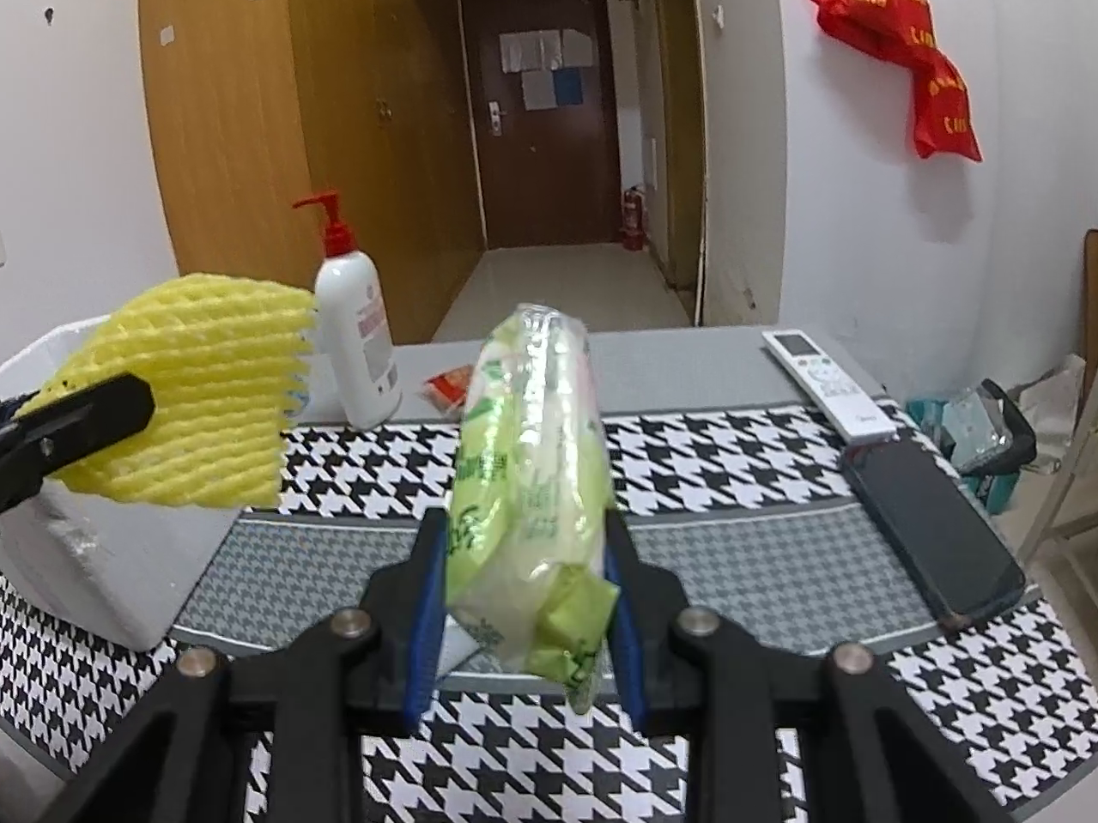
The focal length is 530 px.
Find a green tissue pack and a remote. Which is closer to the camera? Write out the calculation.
Green tissue pack: pixel (528, 588), depth ≈ 9.1 cm
Remote: pixel (847, 405), depth ≈ 36.5 cm
Comparison: 9.1 < 36.5
Answer: green tissue pack
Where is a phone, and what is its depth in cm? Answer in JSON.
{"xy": [957, 560], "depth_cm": 22.0}
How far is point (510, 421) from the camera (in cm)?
11.5
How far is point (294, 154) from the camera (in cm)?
129.0
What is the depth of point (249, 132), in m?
1.26
